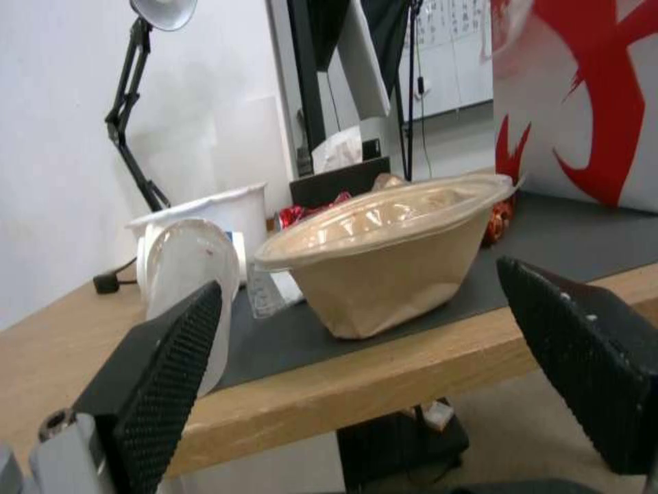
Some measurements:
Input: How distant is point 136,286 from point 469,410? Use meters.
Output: Somewhere around 1.23 meters.
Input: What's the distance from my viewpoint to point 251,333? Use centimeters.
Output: Roughly 31 centimeters.
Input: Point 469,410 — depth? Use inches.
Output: About 52 inches.
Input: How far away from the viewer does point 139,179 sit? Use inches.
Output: Its depth is about 27 inches.
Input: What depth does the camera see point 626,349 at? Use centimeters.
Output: The camera is 7 centimeters from point 626,349.
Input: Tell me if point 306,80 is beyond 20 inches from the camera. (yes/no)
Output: Yes
